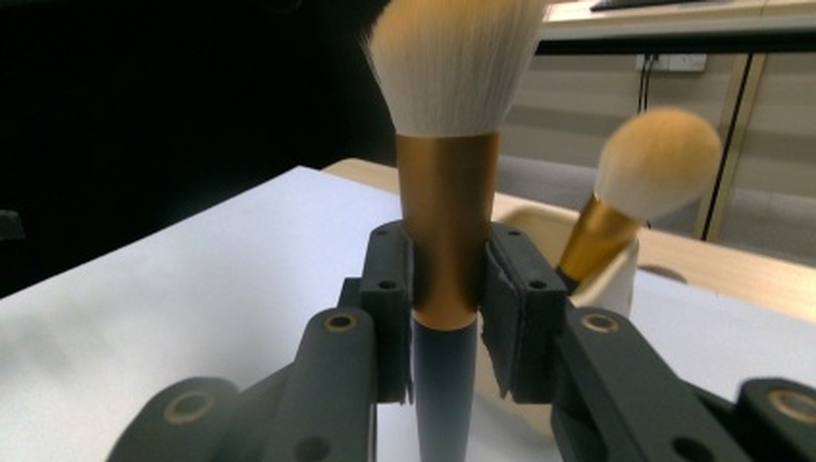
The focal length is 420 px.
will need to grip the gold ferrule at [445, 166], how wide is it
It's about 16 millimeters across.
